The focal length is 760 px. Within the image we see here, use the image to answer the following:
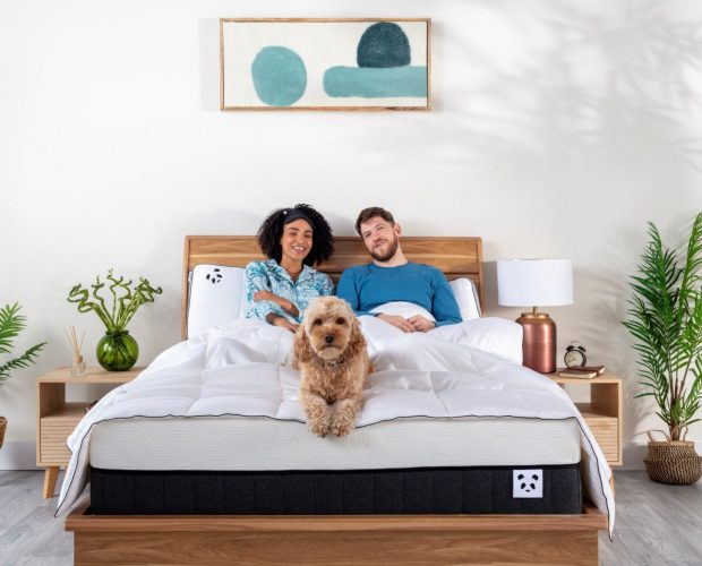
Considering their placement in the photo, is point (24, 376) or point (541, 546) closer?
point (541, 546)

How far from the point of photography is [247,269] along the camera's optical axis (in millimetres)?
3836

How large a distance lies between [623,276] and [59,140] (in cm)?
322

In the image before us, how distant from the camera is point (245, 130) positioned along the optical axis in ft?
13.9

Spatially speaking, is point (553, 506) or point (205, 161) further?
point (205, 161)

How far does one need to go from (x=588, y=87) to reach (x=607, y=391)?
169 centimetres

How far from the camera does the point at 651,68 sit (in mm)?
4250

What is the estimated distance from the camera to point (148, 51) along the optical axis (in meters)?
4.20

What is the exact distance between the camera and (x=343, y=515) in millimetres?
2191

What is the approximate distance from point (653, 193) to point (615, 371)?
103cm

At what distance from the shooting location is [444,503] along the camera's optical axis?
220 centimetres

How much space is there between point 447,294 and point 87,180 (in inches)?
81.8

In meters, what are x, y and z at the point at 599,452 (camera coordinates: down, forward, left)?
(0.51, 2.28, -0.74)

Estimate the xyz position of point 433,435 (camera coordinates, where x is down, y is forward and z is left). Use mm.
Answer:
(442, 2207, -238)

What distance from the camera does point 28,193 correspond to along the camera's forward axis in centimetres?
420

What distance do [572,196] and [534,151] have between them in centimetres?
33

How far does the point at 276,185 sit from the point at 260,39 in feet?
2.63

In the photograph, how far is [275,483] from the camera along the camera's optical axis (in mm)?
2186

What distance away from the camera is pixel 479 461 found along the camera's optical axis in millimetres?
2205

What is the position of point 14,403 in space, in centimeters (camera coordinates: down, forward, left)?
(66, 419, 186)
